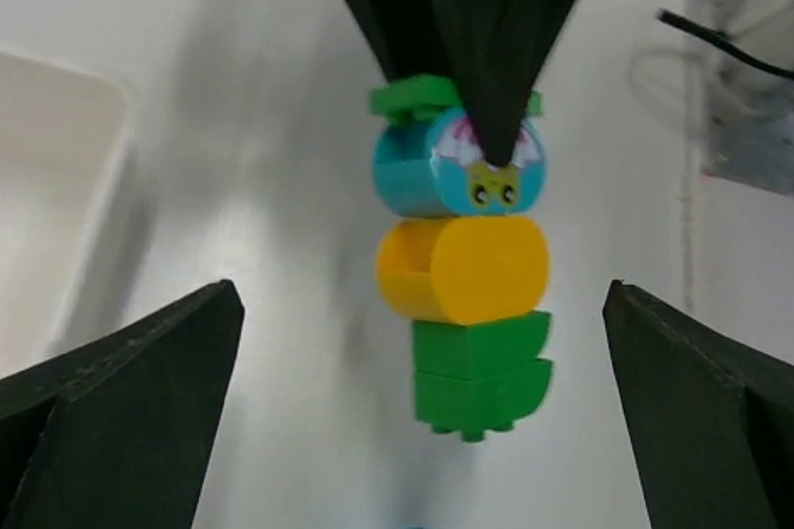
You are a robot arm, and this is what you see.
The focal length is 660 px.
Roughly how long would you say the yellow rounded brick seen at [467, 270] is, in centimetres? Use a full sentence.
The overall length of the yellow rounded brick seen at [467, 270] works out to 6.6cm.

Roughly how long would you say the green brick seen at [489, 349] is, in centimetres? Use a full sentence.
The overall length of the green brick seen at [489, 349] works out to 5.0cm.

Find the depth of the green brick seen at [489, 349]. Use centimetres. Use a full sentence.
The distance from the camera to the green brick seen at [489, 349] is 23.7cm.

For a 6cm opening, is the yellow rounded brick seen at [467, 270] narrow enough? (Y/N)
Y

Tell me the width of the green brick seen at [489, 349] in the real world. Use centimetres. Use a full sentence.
The width across the green brick seen at [489, 349] works out to 1.9cm.

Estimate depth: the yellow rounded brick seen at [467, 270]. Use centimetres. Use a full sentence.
The yellow rounded brick seen at [467, 270] sits 23.2cm from the camera.

